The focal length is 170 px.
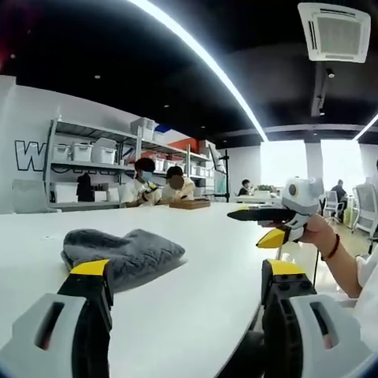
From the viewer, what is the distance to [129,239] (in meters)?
0.357

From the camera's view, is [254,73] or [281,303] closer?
[281,303]

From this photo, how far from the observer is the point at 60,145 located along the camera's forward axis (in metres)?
1.726

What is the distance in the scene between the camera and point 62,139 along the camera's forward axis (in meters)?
2.042

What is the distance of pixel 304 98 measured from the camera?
2761 mm

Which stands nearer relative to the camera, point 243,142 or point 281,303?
point 281,303

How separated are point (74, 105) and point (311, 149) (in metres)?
6.727

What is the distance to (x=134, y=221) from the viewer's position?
0.812 meters

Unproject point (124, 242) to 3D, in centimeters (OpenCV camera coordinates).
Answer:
(-13.9, 11.4, 32.6)

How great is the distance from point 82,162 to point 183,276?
2200mm

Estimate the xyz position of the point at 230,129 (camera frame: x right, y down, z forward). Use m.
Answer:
(1.358, -1.903, 5.002)

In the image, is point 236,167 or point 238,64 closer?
point 238,64

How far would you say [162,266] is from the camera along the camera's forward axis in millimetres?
311

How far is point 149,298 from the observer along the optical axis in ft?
0.716

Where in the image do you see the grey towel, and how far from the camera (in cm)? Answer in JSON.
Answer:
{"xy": [124, 253], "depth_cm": 27.1}

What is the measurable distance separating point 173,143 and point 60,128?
10.360 feet

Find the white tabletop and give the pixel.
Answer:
[1,268]

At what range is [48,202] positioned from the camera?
1.514 m

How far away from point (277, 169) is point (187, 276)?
228.35 inches
